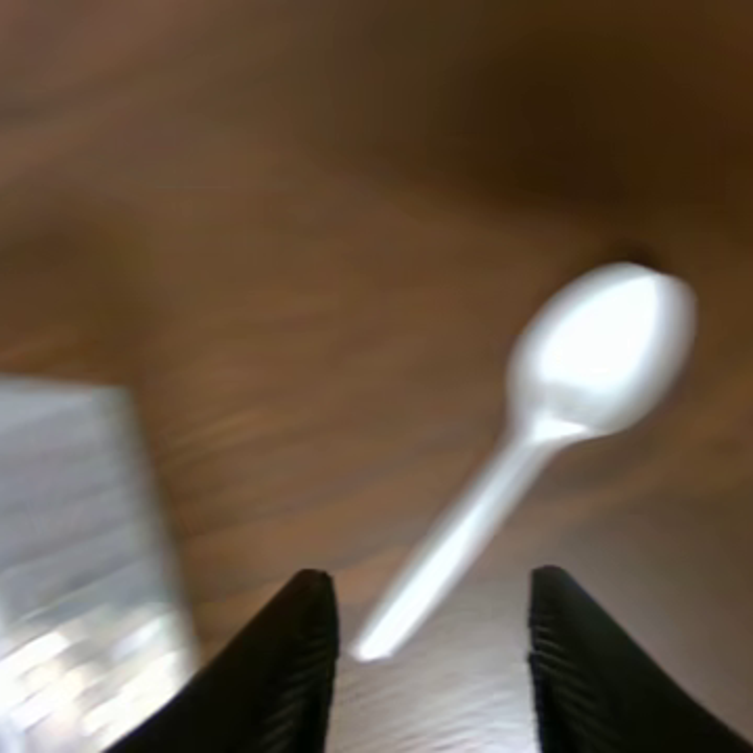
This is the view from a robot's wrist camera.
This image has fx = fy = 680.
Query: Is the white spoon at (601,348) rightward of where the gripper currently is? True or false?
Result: true
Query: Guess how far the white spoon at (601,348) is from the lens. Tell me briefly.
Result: Somewhere near 229 mm.
